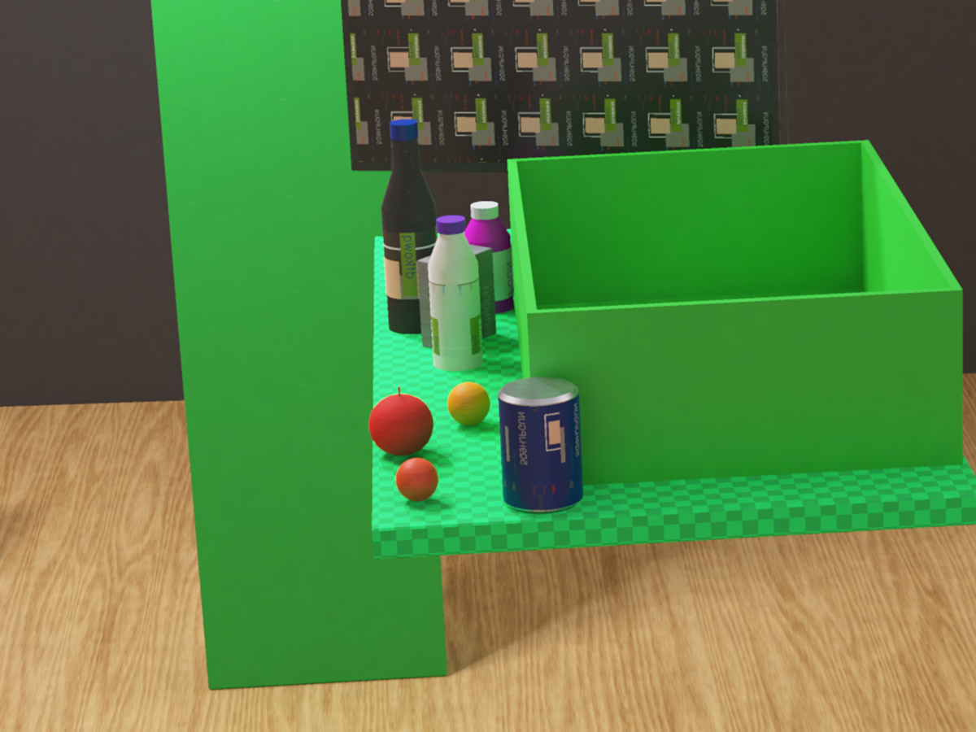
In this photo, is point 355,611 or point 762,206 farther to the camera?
point 355,611

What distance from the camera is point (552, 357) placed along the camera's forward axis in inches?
109.20

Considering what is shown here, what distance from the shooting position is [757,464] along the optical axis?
9.218 feet

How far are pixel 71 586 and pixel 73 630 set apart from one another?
195 mm

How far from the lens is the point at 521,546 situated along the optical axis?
8.981ft

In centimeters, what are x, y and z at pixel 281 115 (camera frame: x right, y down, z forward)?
(-29.4, -35.6, 429.2)

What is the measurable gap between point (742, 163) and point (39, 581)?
2.068 meters

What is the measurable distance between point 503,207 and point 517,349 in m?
2.566

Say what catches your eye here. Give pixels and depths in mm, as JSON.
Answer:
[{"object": "ball", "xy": [468, 403], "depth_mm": 2970}]

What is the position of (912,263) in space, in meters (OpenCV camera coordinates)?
(0.422, -0.102, 2.995)

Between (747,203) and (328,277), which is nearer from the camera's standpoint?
(747,203)

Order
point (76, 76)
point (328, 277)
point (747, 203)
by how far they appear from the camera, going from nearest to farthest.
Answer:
1. point (747, 203)
2. point (328, 277)
3. point (76, 76)

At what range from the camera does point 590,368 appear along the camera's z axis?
2.778 m

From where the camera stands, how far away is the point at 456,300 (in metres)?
3.144

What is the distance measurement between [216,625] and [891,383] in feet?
6.355

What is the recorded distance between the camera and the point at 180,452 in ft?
18.449

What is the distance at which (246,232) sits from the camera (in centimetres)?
434.2

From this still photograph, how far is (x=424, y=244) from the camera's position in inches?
128.91
